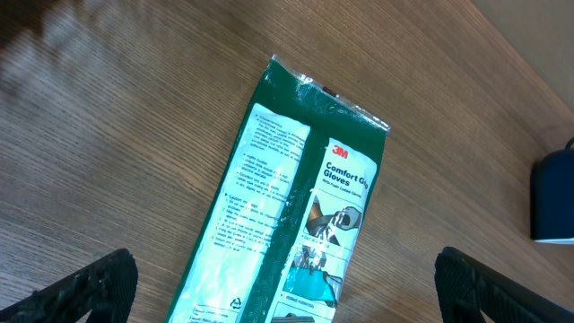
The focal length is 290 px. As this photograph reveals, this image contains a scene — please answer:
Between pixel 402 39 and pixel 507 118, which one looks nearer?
pixel 402 39

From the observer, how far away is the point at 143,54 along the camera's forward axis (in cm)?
21.7

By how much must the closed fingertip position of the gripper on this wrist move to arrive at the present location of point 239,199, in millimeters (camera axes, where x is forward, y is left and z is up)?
(126, 36, 5)

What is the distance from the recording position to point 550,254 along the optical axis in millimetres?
379

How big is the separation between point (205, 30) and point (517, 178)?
0.408 m

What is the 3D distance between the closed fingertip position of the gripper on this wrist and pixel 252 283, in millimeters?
137

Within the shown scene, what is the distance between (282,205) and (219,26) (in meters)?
0.157

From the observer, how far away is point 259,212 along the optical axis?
0.224 meters

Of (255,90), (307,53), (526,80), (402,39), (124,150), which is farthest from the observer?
(526,80)

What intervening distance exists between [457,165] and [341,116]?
16.7 centimetres

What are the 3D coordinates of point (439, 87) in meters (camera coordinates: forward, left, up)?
(0.334, -0.176, 0.087)

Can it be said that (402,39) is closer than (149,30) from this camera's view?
No

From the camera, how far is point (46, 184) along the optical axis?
7.37 inches

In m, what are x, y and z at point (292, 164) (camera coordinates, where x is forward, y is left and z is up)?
(0.237, -0.004, -0.002)

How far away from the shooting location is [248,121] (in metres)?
0.235

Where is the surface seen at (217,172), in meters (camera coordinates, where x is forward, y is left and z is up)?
(0.229, 0.055, -0.008)

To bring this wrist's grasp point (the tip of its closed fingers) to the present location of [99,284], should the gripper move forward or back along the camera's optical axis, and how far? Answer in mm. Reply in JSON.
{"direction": "back", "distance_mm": 20}

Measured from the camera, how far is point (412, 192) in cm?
30.2

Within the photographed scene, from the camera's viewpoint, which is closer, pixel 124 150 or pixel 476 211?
pixel 124 150

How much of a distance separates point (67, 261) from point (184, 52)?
0.169 metres

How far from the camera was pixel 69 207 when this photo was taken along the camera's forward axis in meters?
0.190

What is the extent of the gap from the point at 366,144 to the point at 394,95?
3.05 inches

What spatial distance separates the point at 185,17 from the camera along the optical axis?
0.763 feet

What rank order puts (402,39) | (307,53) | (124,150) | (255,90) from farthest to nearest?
(402,39), (307,53), (255,90), (124,150)

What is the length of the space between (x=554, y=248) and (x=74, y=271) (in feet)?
1.749

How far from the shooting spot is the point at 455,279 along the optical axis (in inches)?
3.26

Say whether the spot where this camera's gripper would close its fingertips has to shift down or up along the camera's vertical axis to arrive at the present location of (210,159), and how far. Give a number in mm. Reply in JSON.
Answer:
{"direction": "up", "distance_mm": 36}
